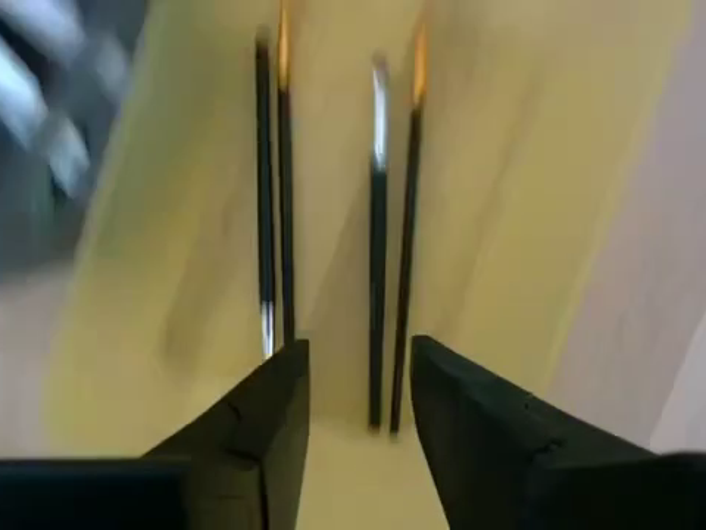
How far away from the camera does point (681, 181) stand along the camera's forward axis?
189 millimetres

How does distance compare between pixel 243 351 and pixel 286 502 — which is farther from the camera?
pixel 243 351

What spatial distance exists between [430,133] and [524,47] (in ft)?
0.152

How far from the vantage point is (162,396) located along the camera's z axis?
0.196 metres

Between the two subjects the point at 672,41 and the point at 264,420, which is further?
the point at 672,41

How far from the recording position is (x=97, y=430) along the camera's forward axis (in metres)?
0.198

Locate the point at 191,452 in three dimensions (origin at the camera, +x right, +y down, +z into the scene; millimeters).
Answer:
(-20, 23, 57)

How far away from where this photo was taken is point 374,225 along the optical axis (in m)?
0.190

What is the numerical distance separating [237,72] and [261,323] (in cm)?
10.0

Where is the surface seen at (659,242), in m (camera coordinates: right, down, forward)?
(0.116, -0.009, 0.191)

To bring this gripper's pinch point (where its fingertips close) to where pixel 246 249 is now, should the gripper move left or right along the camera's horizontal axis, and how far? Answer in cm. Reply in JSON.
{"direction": "left", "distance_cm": 4.5}

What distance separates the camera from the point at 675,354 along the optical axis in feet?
0.638

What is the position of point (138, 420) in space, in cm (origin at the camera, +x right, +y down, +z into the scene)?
(-9.3, 6.7, 19.7)

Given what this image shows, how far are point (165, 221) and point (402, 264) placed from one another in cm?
9.7

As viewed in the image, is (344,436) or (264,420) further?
(344,436)

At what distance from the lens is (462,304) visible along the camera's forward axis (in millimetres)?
191

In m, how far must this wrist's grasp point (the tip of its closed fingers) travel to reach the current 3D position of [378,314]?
0.083

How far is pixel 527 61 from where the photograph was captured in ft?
0.608

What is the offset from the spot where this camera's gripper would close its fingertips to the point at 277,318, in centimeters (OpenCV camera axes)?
(-3.2, 0.2, 8.4)

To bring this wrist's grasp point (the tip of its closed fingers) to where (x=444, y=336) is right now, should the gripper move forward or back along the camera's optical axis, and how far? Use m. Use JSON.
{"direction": "forward", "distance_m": 0.084}

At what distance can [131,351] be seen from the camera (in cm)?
19.4

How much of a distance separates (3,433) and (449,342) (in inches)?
7.87

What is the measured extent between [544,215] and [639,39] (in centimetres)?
7.2

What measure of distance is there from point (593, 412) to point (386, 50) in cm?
16.4

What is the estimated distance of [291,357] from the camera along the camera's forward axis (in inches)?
3.64
